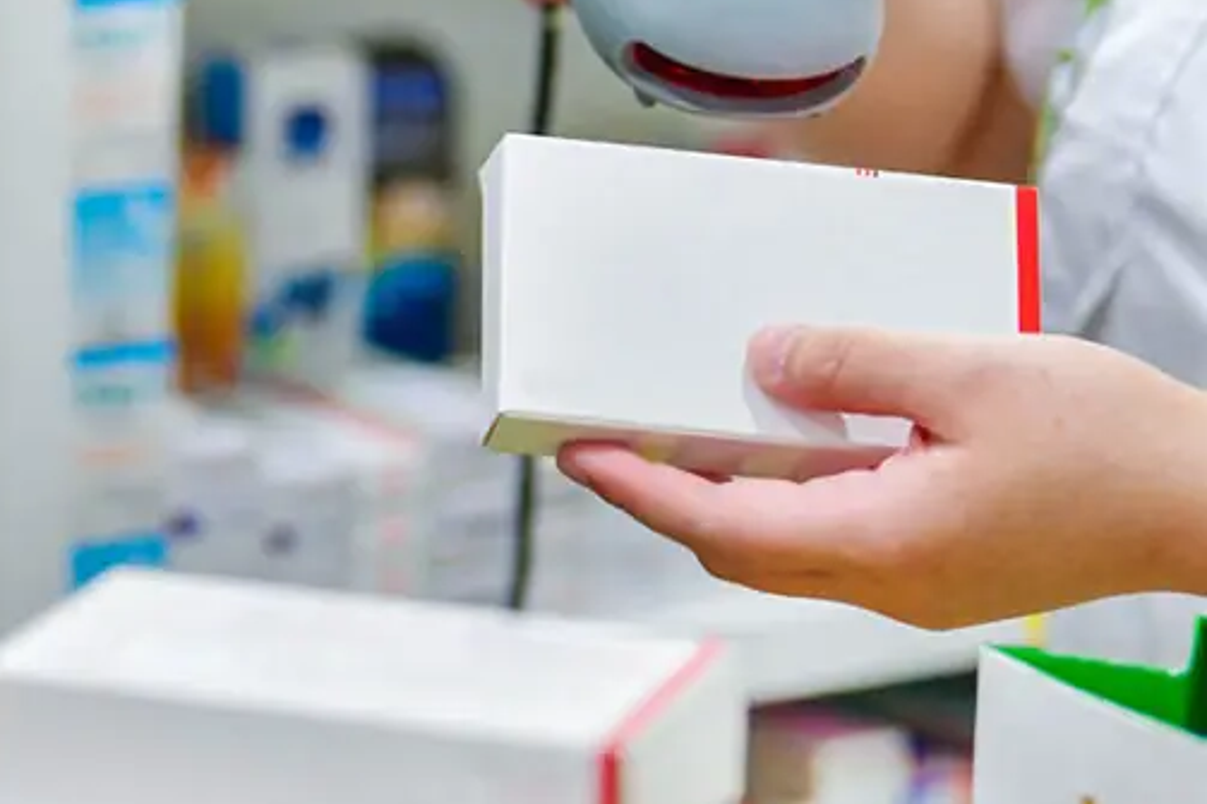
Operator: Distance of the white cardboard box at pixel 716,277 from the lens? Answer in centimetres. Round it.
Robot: ~125 cm.
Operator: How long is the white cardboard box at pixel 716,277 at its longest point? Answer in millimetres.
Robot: ~145 mm.
